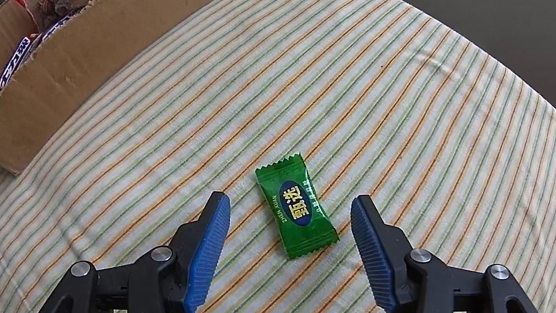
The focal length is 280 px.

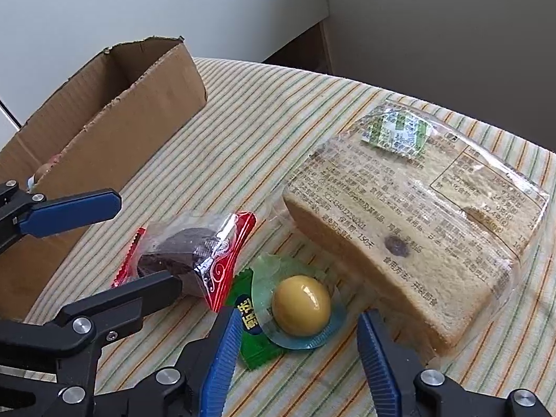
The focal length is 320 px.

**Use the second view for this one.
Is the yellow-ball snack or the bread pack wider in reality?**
bread pack

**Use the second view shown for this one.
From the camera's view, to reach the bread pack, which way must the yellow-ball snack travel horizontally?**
right

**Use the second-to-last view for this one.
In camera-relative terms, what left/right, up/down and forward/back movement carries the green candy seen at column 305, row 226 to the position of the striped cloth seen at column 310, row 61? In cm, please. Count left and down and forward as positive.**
[-0.6, -8.2, 5.3]

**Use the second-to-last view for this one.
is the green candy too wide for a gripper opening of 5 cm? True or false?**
False

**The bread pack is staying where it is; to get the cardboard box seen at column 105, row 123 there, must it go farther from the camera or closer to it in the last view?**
closer

